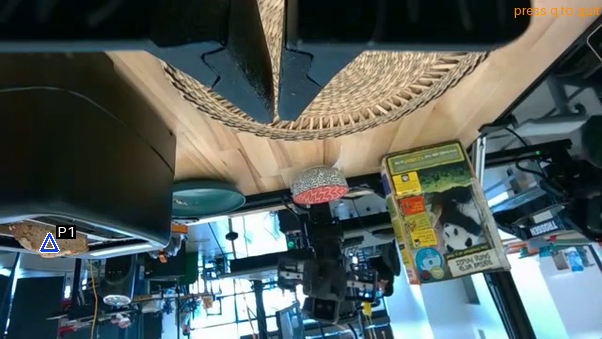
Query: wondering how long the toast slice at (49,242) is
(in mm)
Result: Somewhere around 73mm.
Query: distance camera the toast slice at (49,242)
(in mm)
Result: Looks like 270mm.
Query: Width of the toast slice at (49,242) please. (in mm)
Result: Approximately 26mm.
